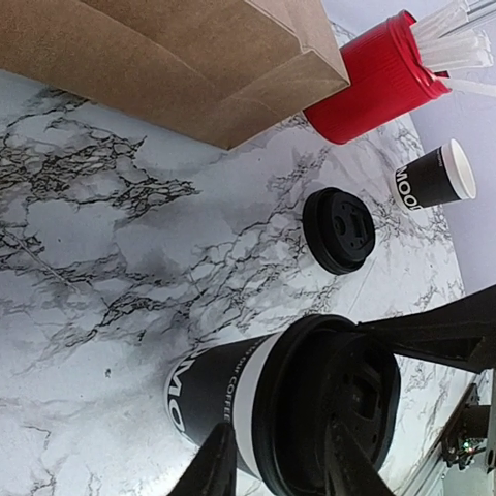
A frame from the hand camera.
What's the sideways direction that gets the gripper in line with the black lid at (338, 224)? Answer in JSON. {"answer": "right"}
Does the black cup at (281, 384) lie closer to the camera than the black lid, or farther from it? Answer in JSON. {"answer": "closer"}
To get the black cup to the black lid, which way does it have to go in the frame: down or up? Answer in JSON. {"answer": "up"}
